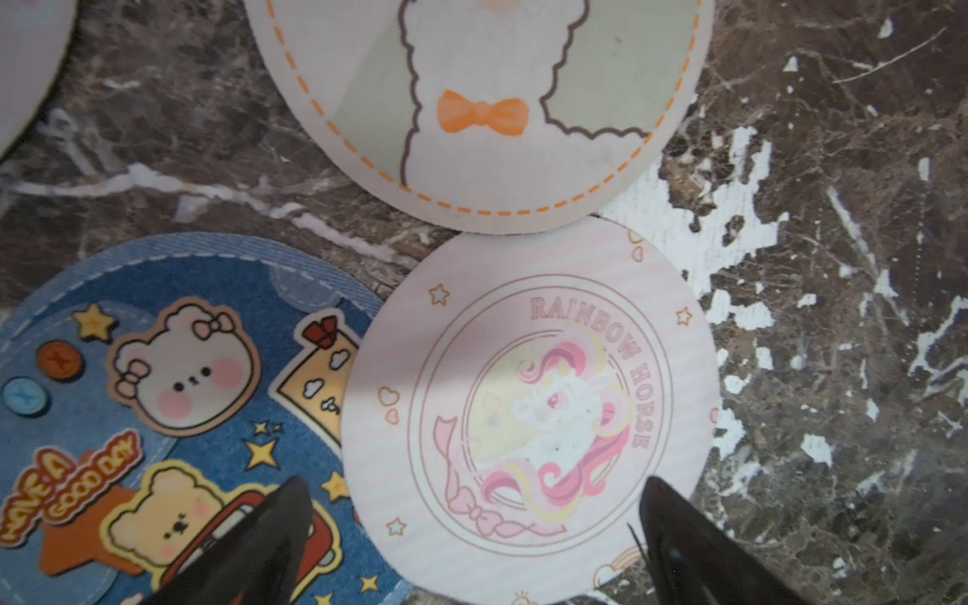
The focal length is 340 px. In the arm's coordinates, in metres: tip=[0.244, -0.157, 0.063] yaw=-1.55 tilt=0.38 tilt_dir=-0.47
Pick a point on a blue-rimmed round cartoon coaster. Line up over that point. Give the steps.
Blue-rimmed round cartoon coaster: at (179, 354)
Spot straight below the gripper: (454, 408)
Error right in the image ≈ -0.101 m
Error up in the image ≈ 0.029 m
Image right, in the arm's axes = (cos(yaw), sin(yaw)) = (cos(-1.55), sin(-1.55)) = (0.021, -1.000)
Image up, in the arm's axes = (-sin(yaw), cos(yaw)) = (1.000, 0.021)
Move = error right × image right + error up × image up = -0.101 × (0.021, -1.000) + 0.029 × (1.000, 0.021) = (0.027, 0.102) m
New position = tip + move = (0.244, -0.157) + (0.027, 0.102) = (0.271, -0.055) m
Length of the move = √(0.027² + 0.102²) = 0.106 m
Lined up before the move (within 0.02 m)? 0.106 ≥ 0.02, so no
